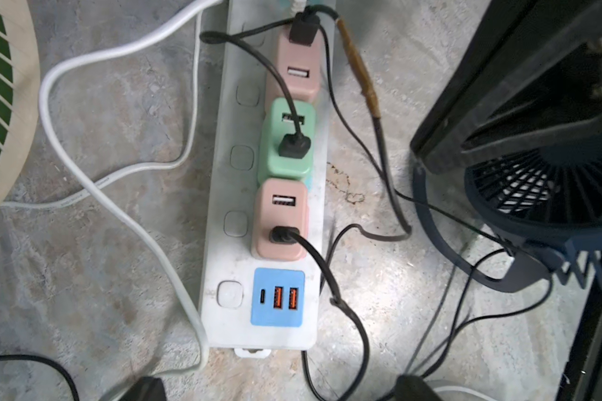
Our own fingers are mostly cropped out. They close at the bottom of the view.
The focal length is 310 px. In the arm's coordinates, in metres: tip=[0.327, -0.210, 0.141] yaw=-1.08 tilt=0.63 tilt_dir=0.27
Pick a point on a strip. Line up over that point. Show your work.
Strip: at (225, 199)
Going straight down, the gripper lands at: (253, 323)
Error right in the picture ≈ -0.019 m
Error up in the picture ≈ 0.071 m
Picture right, in the arm's axes = (cos(yaw), sin(yaw)) = (cos(-1.08), sin(-1.08)) = (0.471, -0.882)
Picture up, in the arm's axes = (-sin(yaw), cos(yaw)) = (0.882, 0.471)
Move = error right * picture right + error up * picture up = -0.019 * (0.471, -0.882) + 0.071 * (0.882, 0.471) = (0.054, 0.050) m
New position = tip + move = (0.327, -0.210) + (0.054, 0.050) = (0.381, -0.160) m
Distance to move = sqrt(0.054^2 + 0.050^2) = 0.074 m
Lined up to begin with (within 0.02 m)? 0.074 >= 0.02, so no
